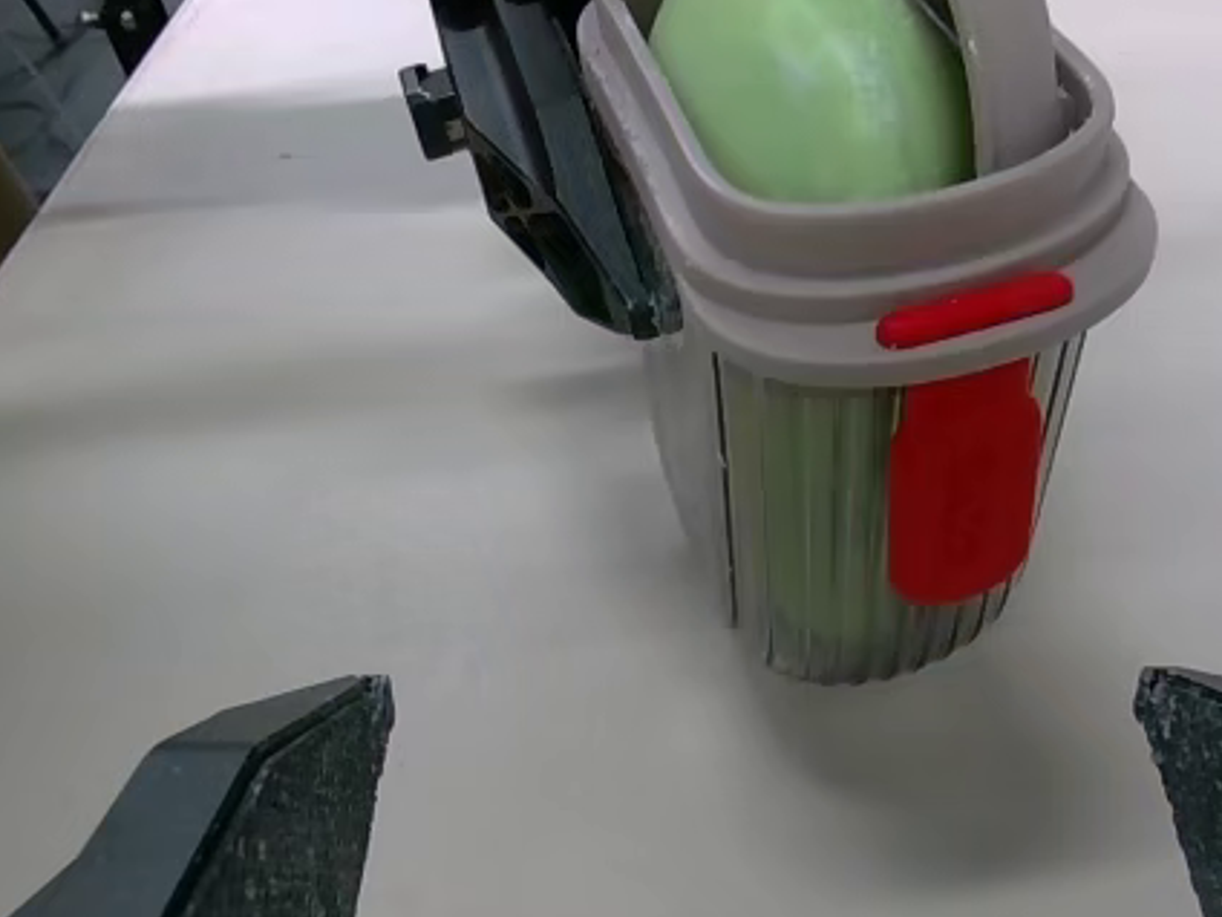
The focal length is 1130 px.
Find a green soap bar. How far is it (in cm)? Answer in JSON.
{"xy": [822, 93], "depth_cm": 12.0}
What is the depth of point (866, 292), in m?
0.11
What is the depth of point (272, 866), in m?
0.07
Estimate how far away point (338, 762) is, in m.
0.09
